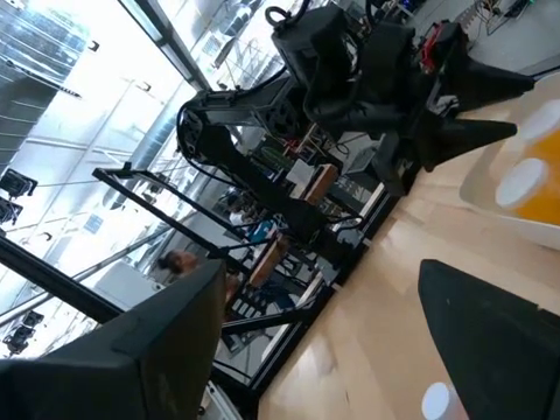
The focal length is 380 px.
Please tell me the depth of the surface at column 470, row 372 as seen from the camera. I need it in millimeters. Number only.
80

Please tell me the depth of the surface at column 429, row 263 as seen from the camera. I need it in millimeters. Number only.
100

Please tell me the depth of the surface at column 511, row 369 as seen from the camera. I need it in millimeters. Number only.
67

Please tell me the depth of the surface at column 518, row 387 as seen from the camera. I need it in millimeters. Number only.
66

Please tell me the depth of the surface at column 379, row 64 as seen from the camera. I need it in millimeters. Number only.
333

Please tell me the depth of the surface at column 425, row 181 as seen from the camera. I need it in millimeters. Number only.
689

